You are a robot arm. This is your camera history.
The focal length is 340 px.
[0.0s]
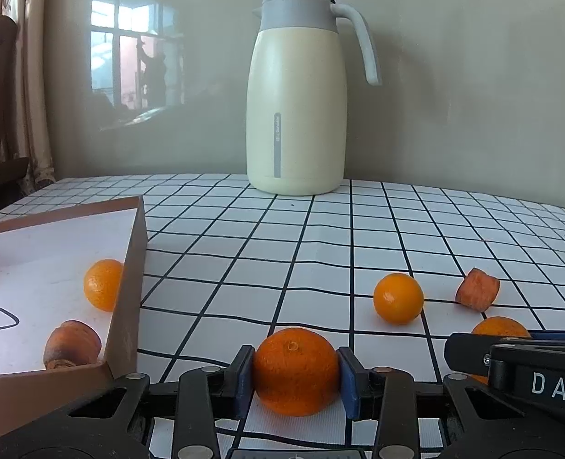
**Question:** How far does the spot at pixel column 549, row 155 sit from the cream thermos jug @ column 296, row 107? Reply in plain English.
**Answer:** In the real scene, the cream thermos jug @ column 296, row 107 and the spot at pixel column 549, row 155 are separated by 45.0 cm, point to point.

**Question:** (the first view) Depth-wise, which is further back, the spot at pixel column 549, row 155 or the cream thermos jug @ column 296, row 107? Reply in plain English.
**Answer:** Comparing the spot at pixel column 549, row 155 with the cream thermos jug @ column 296, row 107, the object at greater depth is the spot at pixel column 549, row 155.

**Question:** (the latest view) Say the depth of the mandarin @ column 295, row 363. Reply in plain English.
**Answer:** The mandarin @ column 295, row 363 has a depth from the camera of 11.9 cm.

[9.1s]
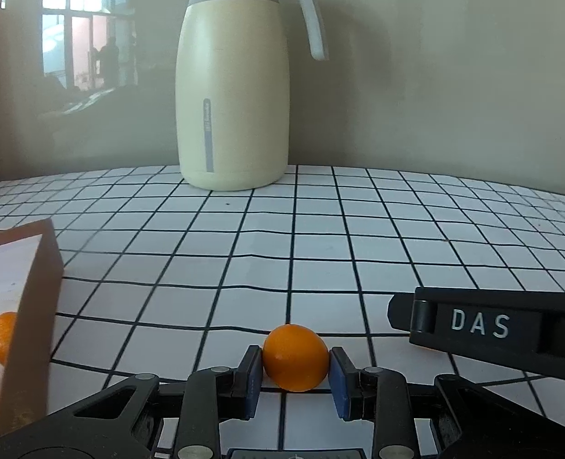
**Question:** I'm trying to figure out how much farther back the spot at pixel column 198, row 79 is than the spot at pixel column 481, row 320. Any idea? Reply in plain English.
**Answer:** Along the optical axis, the spot at pixel column 198, row 79 is offset behind the spot at pixel column 481, row 320 by 25.0 cm.

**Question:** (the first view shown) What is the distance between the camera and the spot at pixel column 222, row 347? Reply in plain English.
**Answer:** Relative to the camera, the spot at pixel column 222, row 347 sits at a depth of 18.2 cm.

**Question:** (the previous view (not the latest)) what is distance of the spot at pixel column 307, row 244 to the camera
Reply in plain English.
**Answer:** The camera sees the spot at pixel column 307, row 244 at a depth of 30.3 cm.

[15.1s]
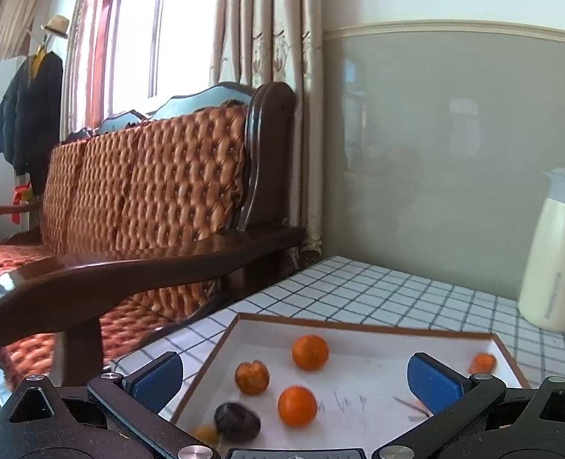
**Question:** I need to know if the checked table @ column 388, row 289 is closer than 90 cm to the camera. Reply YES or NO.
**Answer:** YES

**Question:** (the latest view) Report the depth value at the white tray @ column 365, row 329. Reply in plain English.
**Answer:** In camera coordinates, the white tray @ column 365, row 329 has a depth of 38.9 cm.

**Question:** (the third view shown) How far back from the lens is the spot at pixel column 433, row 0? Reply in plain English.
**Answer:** The depth at the spot at pixel column 433, row 0 is 59.7 cm.

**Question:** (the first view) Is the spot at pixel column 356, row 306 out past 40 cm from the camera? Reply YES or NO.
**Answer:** NO

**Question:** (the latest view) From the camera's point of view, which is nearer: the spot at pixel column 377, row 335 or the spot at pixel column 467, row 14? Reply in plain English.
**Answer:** Checking the spot at pixel column 377, row 335 against the spot at pixel column 467, row 14, the one with less depth is the spot at pixel column 377, row 335.

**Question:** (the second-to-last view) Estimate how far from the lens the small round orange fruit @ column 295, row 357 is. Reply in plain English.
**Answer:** The distance from the camera to the small round orange fruit @ column 295, row 357 is 13.2 cm.

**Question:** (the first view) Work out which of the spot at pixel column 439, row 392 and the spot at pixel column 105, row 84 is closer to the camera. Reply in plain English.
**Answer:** Comparing how far the spot at pixel column 439, row 392 and the spot at pixel column 105, row 84 are from the camera, the nearer is the spot at pixel column 439, row 392.

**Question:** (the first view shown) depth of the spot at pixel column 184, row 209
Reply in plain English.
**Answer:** In camera coordinates, the spot at pixel column 184, row 209 has a depth of 39.2 cm.

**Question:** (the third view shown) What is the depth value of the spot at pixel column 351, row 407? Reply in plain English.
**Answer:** The spot at pixel column 351, row 407 is at a depth of 30.7 cm.

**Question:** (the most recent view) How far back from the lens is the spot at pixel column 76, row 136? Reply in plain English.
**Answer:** The depth of the spot at pixel column 76, row 136 is 148.6 cm.

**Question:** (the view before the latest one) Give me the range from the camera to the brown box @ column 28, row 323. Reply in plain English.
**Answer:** Along the camera's viewing axis, the brown box @ column 28, row 323 is 14.0 cm out.

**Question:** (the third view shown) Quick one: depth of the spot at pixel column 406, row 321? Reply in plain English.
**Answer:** From where the picture was taken, the spot at pixel column 406, row 321 is about 49.0 cm away.

